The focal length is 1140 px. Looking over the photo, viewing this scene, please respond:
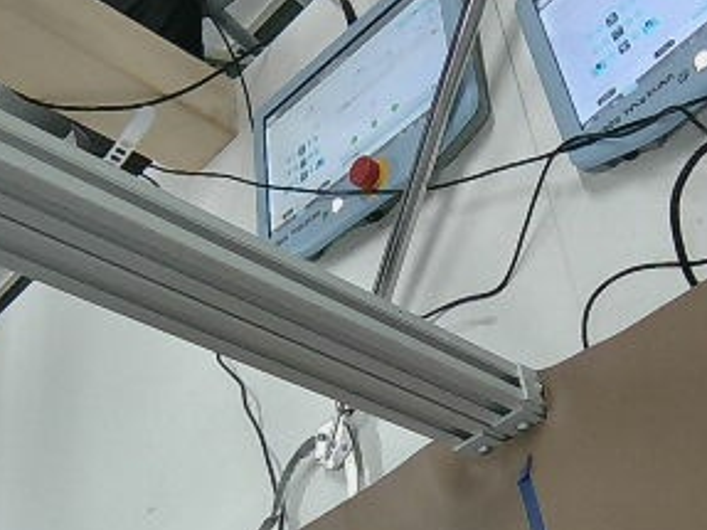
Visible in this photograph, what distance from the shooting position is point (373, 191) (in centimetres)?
104.9

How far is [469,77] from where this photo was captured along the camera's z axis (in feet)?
3.307

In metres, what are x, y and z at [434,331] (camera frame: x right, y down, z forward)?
(0.046, 0.038, 0.643)

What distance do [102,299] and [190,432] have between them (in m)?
0.661

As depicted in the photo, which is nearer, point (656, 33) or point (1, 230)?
point (1, 230)

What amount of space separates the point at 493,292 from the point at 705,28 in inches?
10.06

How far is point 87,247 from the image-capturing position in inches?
20.59

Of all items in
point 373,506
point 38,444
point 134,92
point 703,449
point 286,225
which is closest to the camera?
point 703,449

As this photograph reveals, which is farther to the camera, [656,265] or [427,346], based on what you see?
[656,265]

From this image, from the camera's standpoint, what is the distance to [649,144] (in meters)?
0.845

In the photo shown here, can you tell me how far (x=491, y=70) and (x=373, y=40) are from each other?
0.160 metres

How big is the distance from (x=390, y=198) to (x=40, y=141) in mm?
559

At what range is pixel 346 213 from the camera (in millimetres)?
1069

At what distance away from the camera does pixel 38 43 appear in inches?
48.31

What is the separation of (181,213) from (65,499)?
894 mm

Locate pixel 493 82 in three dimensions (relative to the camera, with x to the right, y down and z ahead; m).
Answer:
(0.125, -0.160, 1.025)

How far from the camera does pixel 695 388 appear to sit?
62.0 centimetres

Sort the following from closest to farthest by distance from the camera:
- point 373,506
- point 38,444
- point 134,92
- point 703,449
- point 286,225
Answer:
point 703,449 → point 373,506 → point 286,225 → point 134,92 → point 38,444

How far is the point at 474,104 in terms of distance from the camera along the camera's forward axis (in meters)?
0.990

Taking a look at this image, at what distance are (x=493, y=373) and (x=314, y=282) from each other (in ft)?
0.469

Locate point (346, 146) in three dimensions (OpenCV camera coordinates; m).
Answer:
(-0.007, -0.112, 1.114)

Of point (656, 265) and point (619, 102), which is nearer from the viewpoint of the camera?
point (656, 265)

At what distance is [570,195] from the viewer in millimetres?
900
